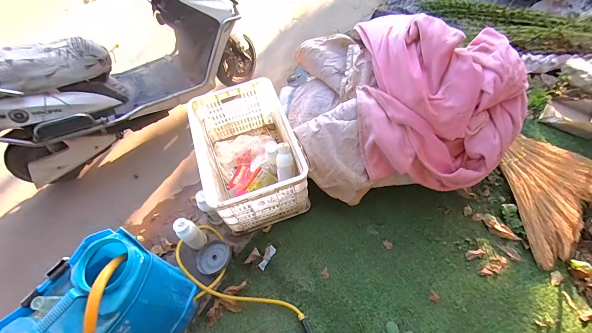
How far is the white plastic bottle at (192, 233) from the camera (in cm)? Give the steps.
Endpoints: (175, 220), (203, 246)
Actual size ≈ 14.6 cm
Size in the image = √((203 − 175)² + (246 − 220)²) = 38 px
Focal length ≈ 300 px
Depth = focal length × actual size ÷ size in the image = 300 × 14.6 ÷ 38 = 115.3 cm
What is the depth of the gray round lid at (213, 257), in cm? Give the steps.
Endpoints: (213, 240), (213, 275)
Actual size ≈ 13.6 cm
Size in the image = 275 − 240 = 35 px
Depth = focal length × actual size ÷ size in the image = 300 × 13.6 ÷ 35 = 116.6 cm
